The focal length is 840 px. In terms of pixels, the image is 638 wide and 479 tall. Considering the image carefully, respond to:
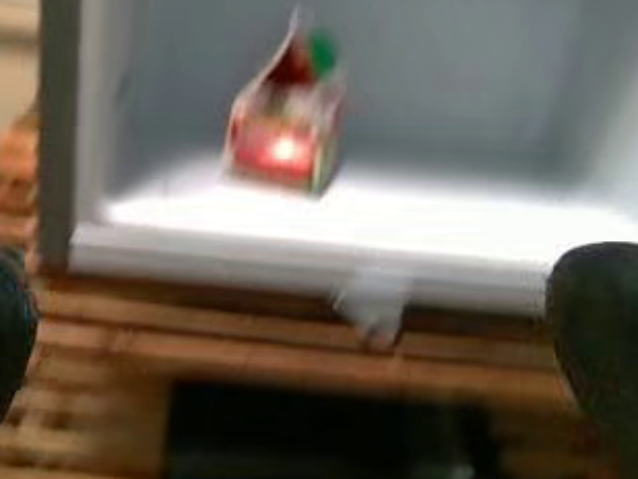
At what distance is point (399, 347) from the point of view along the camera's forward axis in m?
0.50

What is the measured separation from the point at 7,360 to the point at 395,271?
1.427 feet

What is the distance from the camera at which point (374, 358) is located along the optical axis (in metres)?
0.49

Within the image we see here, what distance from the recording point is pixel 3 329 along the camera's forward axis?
8.7 cm

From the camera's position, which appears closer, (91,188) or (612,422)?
(612,422)

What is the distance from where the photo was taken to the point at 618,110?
0.59 meters

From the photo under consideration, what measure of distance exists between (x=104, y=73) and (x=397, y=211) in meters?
0.21

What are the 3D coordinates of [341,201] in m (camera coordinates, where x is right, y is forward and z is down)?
(0.014, 0.563, -0.026)

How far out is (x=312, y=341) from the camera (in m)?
0.49

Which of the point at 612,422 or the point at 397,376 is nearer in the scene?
the point at 612,422

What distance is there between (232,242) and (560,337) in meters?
0.41

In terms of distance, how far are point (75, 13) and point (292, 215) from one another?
18.6 cm

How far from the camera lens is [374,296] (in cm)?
52.1

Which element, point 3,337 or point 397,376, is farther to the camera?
point 397,376

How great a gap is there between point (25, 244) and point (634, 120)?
409 millimetres

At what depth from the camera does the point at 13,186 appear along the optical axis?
612mm

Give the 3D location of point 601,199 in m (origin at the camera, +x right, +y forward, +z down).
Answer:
(0.194, 0.599, -0.029)

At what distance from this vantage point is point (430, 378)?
0.48 metres

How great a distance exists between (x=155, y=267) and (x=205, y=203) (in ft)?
0.18

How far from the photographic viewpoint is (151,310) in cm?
49.8

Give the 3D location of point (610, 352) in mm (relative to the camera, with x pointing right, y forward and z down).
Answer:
(31, 95, 12)
